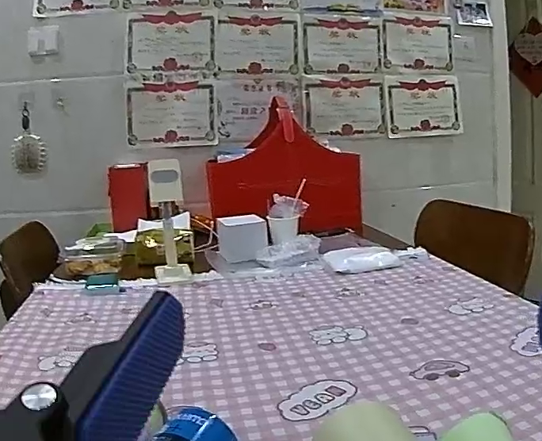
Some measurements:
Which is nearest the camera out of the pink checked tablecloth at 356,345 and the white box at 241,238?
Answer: pink checked tablecloth
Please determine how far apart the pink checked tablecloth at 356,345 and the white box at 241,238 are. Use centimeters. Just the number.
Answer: 50
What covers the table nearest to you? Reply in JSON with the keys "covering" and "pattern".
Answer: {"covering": "tablecloth", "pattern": "checks with cartoon drawings"}
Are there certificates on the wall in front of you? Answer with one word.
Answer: Yes
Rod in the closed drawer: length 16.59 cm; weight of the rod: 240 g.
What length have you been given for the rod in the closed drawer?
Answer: The rod in the closed drawer is 16.59 cm long.
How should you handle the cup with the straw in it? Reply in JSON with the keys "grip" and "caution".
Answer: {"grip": "hold it gently around the sides", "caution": "keep it upright in case there is liquid inside"}
